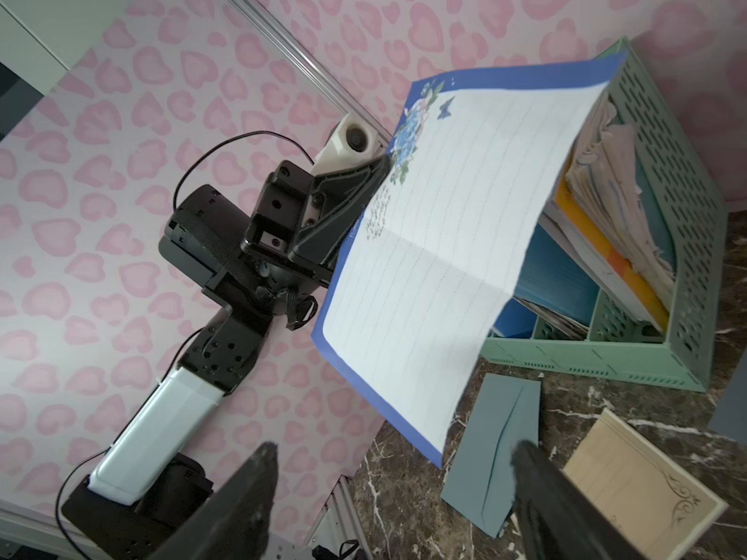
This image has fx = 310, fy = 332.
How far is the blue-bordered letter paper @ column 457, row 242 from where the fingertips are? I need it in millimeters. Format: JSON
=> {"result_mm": 87}
